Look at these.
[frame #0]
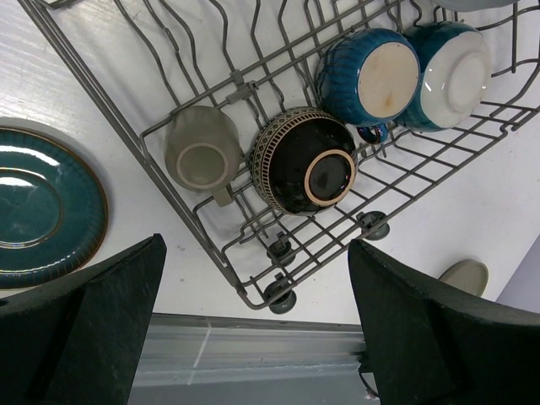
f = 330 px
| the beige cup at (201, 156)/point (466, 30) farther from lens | point (466, 30) |
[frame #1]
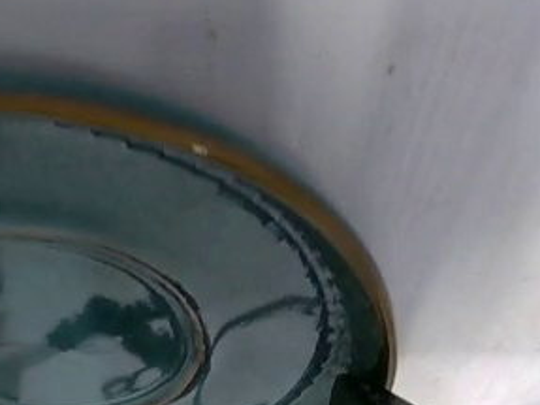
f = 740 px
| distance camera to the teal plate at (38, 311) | 0.14 metres |
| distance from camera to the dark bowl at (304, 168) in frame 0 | 0.29 metres |
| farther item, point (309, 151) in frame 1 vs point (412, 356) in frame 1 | point (412, 356) in frame 1 |
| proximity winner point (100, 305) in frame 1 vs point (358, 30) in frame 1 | point (358, 30) in frame 1 |
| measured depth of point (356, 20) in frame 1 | 0.11 metres |
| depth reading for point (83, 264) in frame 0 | 0.30 metres |
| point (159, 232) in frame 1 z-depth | 0.12 metres |
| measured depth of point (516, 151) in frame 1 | 0.12 metres |
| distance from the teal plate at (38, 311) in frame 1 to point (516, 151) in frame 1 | 0.09 metres |
